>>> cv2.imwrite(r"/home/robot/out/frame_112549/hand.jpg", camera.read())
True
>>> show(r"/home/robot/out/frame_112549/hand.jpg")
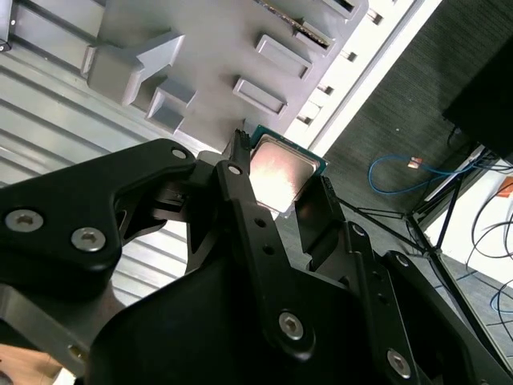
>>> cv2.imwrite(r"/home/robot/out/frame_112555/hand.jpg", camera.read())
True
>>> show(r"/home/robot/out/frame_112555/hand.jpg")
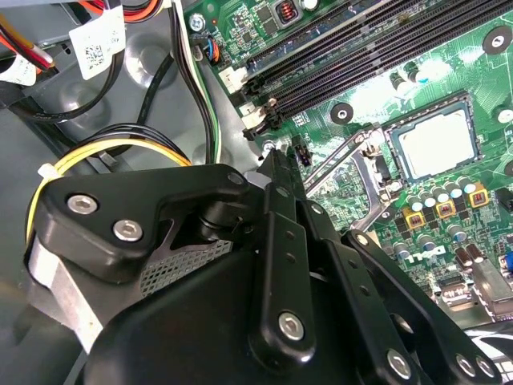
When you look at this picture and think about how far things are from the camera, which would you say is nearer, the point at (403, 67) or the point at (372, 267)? The point at (372, 267).
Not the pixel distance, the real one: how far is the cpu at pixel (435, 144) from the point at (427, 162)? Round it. About 1 cm.
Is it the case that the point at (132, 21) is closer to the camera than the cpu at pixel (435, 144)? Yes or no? Yes.
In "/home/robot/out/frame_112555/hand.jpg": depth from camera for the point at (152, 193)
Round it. About 9 cm.
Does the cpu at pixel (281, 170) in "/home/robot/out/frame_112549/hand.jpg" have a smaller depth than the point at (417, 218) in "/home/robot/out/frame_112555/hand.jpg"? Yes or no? Yes.
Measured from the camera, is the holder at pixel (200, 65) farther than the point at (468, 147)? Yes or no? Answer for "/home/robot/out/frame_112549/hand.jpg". No.
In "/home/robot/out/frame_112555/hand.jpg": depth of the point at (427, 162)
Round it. About 17 cm.
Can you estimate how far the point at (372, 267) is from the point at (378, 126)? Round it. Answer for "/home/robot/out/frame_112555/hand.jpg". About 9 cm.
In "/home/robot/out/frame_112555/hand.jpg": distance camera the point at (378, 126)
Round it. About 17 cm.
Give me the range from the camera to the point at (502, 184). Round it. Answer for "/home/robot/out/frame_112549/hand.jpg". About 120 cm.
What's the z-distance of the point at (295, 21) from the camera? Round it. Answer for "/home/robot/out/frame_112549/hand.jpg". About 30 cm.
